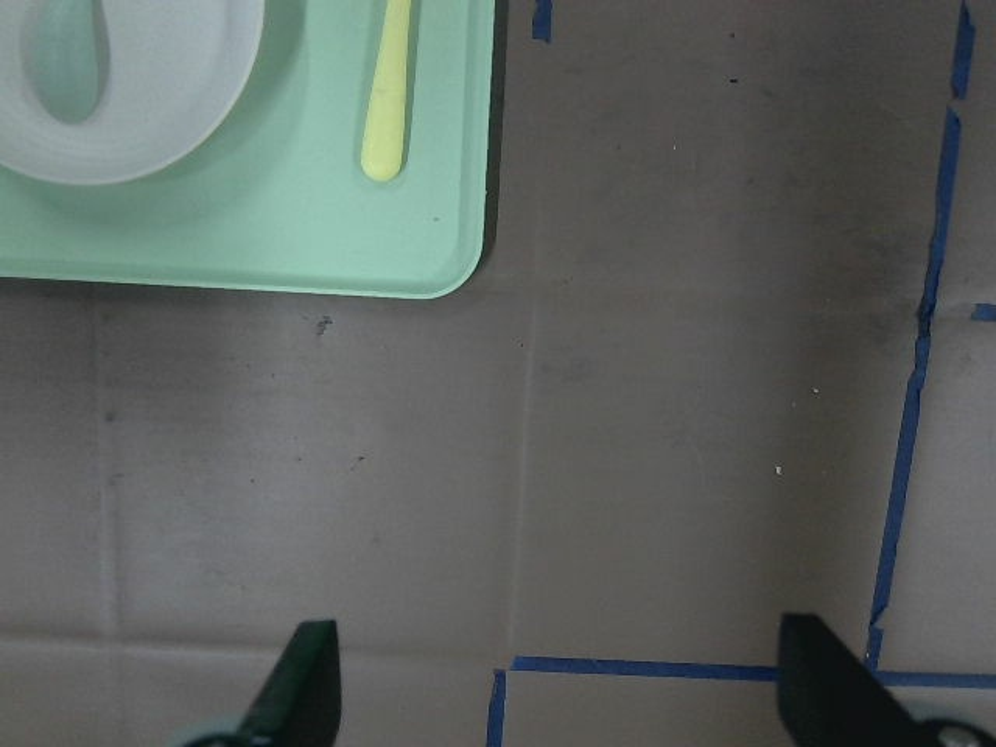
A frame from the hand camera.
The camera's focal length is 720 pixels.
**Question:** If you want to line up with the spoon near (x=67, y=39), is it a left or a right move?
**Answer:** left

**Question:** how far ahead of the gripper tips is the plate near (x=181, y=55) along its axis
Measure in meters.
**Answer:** 0.246

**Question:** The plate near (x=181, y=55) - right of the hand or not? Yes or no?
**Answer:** No

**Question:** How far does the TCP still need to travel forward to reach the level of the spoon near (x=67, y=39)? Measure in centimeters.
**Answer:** 24.3

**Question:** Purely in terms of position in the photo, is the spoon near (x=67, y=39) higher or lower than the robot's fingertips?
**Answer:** Higher

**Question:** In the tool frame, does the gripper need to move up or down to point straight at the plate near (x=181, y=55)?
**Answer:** up

